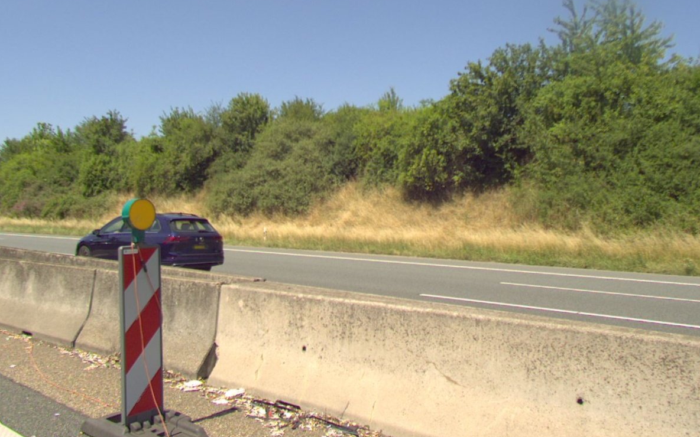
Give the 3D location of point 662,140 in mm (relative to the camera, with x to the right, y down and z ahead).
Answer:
(12252, -2984, 23461)

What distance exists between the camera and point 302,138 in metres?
39.4

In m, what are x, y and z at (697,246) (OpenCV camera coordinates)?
(10.55, 0.81, 18.33)

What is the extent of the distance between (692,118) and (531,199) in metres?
6.74

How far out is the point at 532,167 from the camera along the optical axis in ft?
87.1

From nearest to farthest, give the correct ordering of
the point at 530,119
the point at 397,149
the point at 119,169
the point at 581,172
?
the point at 581,172
the point at 530,119
the point at 397,149
the point at 119,169

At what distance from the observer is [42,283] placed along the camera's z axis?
22.2ft

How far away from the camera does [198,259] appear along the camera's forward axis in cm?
1166

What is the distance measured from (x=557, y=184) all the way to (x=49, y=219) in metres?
44.8

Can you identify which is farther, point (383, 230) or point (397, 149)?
point (397, 149)

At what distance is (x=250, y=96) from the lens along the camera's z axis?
1766 inches

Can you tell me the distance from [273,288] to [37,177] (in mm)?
61269

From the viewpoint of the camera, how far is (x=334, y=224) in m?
30.9

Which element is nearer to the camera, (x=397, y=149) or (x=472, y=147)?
(x=472, y=147)

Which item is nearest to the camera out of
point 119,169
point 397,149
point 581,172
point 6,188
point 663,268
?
point 663,268

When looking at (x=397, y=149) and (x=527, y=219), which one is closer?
(x=527, y=219)

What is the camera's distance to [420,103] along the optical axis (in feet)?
102

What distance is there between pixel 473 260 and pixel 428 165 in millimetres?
8927

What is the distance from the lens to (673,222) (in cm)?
2114

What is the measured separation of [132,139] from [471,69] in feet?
128

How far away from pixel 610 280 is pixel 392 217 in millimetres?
15447

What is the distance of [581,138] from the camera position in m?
24.6

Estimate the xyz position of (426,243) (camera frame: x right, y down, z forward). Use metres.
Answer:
(3.05, 0.96, 23.92)
